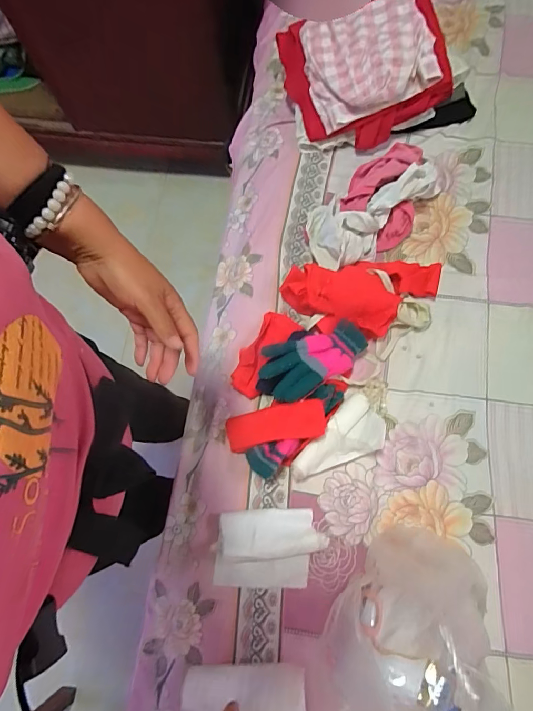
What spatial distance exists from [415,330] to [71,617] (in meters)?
1.203

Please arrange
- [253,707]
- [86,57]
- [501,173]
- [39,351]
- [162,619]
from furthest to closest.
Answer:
[86,57], [501,173], [162,619], [253,707], [39,351]

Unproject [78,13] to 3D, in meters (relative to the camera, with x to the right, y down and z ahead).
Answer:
(-0.529, -0.977, 1.263)

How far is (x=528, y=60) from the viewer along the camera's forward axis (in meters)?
0.874

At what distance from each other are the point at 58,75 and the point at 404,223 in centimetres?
134.9

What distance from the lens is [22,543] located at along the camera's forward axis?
0.207 metres

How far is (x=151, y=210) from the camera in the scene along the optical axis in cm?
152.2

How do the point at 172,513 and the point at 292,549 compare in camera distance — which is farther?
the point at 172,513

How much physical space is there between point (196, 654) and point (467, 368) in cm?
64.9

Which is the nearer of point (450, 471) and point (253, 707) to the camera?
point (253, 707)

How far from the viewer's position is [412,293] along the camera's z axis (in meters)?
0.721

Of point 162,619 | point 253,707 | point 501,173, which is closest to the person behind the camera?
point 253,707

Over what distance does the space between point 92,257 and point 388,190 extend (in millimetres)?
574

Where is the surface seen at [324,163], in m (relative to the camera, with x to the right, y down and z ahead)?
(0.128, -0.401, 0.849)

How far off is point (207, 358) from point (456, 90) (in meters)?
0.758

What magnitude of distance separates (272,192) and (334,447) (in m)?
0.527

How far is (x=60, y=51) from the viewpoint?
4.518 feet

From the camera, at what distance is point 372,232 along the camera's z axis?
0.756 metres

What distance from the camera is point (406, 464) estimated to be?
0.639 metres

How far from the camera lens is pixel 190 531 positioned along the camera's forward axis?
0.625 meters

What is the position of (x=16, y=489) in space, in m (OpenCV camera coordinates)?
(-0.122, 0.067, 0.201)

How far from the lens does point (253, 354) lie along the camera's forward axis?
67.5cm

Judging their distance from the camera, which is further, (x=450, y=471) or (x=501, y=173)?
(x=501, y=173)
